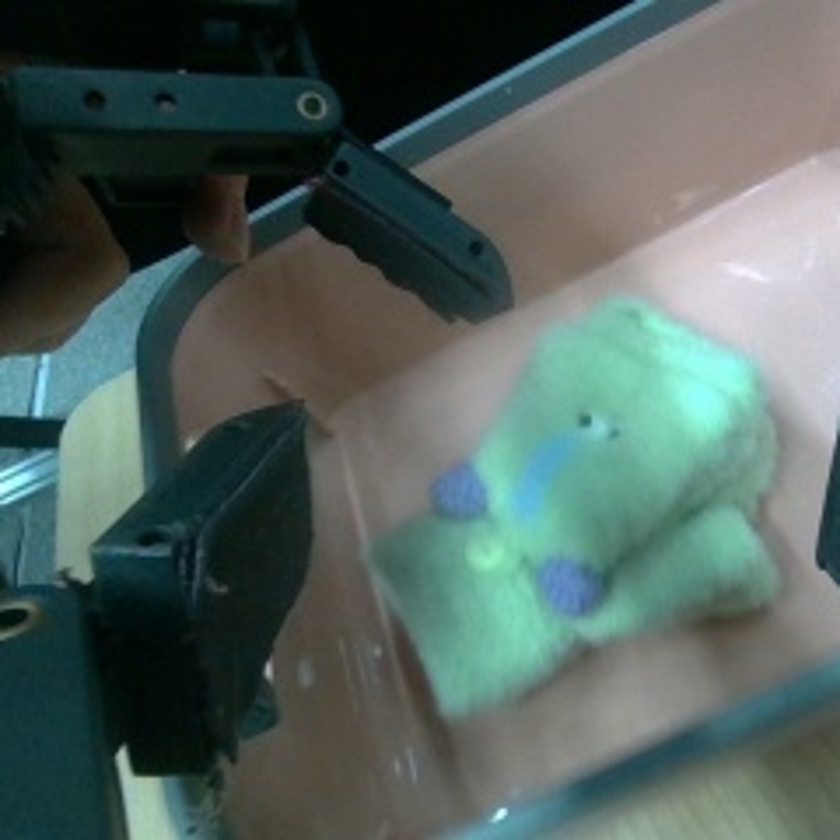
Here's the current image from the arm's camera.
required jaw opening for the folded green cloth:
80 millimetres
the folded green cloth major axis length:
116 millimetres
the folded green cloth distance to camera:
195 millimetres
